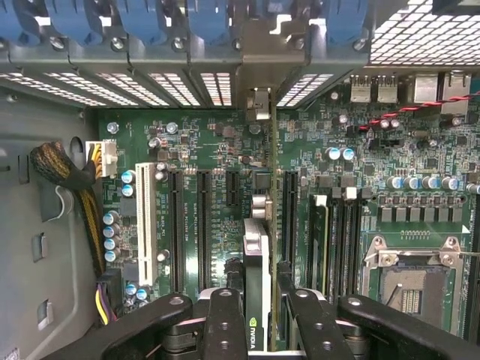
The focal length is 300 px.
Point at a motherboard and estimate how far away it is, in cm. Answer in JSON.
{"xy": [372, 217], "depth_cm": 21.7}
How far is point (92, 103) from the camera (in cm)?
18.2
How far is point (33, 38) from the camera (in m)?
0.09
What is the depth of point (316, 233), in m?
0.20
